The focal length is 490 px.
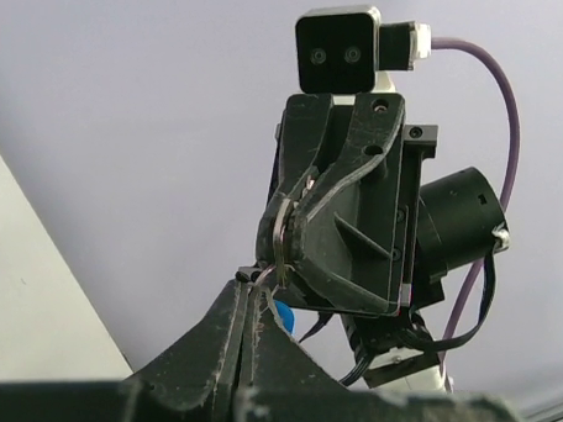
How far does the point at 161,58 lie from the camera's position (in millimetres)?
772

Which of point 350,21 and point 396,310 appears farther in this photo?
point 350,21

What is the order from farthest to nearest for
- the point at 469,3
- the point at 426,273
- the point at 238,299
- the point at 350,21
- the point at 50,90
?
the point at 50,90, the point at 469,3, the point at 426,273, the point at 350,21, the point at 238,299

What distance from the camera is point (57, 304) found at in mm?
714

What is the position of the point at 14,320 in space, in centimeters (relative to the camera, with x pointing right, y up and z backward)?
(-35.6, -14.5, -62.4)

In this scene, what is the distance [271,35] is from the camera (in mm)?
746

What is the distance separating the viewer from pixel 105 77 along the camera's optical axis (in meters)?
0.79

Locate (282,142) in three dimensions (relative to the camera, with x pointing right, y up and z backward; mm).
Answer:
(0, 30, -215)

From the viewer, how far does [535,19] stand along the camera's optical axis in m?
0.69

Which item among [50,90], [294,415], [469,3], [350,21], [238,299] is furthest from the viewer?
[50,90]

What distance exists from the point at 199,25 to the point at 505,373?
0.72m

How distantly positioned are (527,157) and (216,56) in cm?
48.7

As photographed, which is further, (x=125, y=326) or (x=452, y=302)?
(x=125, y=326)

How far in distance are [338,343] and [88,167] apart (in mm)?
508

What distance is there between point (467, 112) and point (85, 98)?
23.55 inches

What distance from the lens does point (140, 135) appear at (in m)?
0.79

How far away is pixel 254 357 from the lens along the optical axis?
86 millimetres

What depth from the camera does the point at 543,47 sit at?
69.7 cm

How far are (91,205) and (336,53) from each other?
26.18 inches

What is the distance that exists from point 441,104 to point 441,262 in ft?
1.59

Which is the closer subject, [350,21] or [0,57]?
[350,21]

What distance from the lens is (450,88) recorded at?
0.72 metres

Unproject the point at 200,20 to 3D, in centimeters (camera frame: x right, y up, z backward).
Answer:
(-12.5, 29.3, -75.7)
